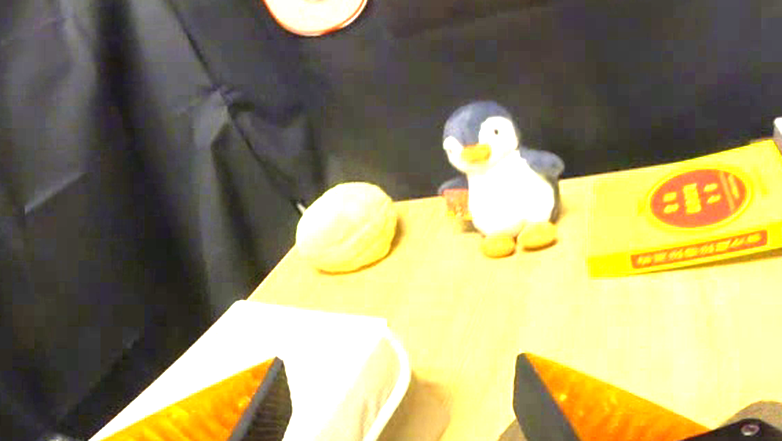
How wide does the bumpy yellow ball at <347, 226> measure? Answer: It measures about 15.4 centimeters.
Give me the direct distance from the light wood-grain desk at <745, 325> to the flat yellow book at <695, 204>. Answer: I get 18.0 centimeters.
